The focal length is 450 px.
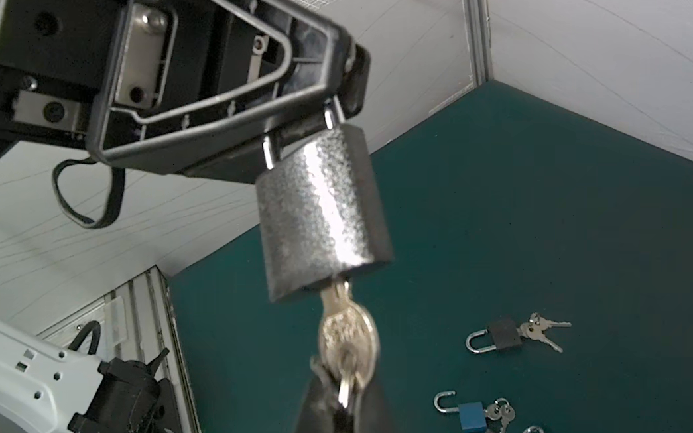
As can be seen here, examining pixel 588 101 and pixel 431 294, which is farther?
pixel 588 101

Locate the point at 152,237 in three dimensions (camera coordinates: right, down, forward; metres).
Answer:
(-0.319, 0.026, 0.750)

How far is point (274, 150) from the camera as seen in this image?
11.1 cm

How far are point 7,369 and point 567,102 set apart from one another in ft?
2.731

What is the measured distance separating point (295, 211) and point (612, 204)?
0.638 m

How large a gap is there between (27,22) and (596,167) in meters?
0.717

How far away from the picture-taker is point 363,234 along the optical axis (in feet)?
0.290

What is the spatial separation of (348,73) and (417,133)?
771 mm

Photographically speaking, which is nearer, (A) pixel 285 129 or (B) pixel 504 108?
(A) pixel 285 129

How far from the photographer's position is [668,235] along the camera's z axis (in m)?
0.560

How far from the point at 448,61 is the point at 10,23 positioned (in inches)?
33.53

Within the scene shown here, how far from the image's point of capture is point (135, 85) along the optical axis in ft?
0.413

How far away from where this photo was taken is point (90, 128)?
5.22 inches

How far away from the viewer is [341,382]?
0.091m

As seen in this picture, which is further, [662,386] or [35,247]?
[35,247]

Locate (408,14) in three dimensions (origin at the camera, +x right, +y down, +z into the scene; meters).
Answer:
(0.115, -0.348, 0.776)

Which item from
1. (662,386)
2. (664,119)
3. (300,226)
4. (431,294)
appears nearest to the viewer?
(300,226)

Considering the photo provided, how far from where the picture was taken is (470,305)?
0.573 meters

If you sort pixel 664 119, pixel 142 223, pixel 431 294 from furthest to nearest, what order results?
1. pixel 142 223
2. pixel 664 119
3. pixel 431 294

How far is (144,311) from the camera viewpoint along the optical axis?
0.714 metres

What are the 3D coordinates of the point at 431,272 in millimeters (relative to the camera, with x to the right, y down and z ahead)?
(115, 65, 619)

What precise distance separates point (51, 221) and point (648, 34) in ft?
2.886

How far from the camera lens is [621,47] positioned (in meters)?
0.631
